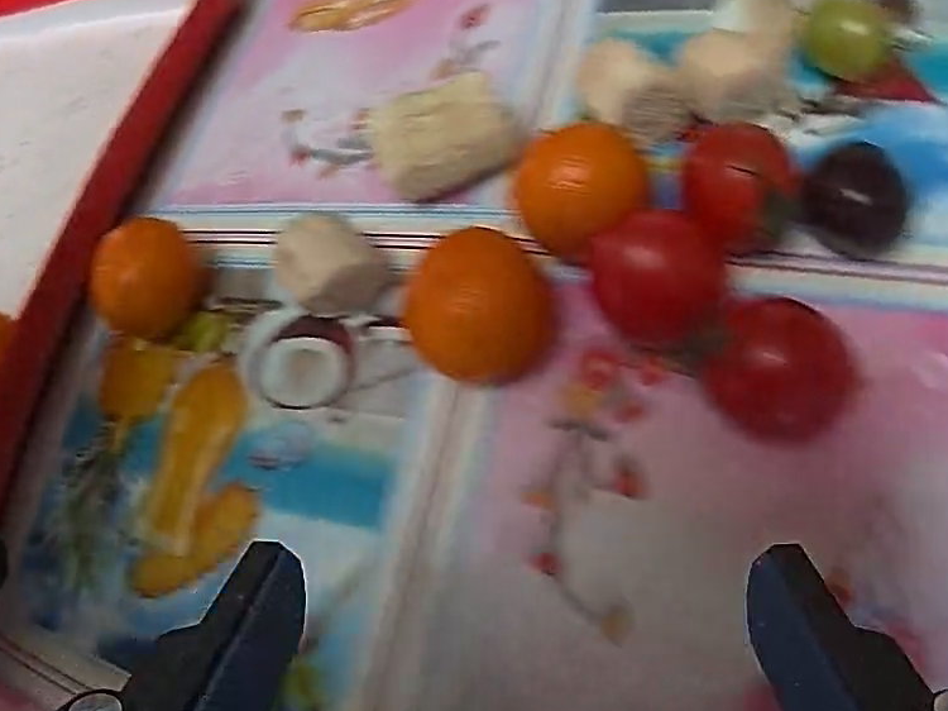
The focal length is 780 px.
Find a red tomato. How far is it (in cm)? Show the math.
Position in the image: (785, 373)
Opposite edges: (754, 435), (809, 307)
Size in the image = √((809 − 754)² + (435 − 307)²) = 139 px
Real size ≈ 2.8 cm
Depth = focal length × real size / size in the image = 780 × 2.8 / 139 = 15.7 cm
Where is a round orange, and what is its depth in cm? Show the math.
Position in the image: (475, 305)
Opposite edges: (424, 255), (534, 365)
Size in the image = √((534 − 424)² + (365 − 255)²) = 156 px
Real size ≈ 3.6 cm
Depth = focal length × real size / size in the image = 780 × 3.6 / 156 = 18.0 cm
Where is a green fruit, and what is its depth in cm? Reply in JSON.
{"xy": [848, 30], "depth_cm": 18.8}
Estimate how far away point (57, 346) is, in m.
0.230
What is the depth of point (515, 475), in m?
0.179
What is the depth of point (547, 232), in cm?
18.0
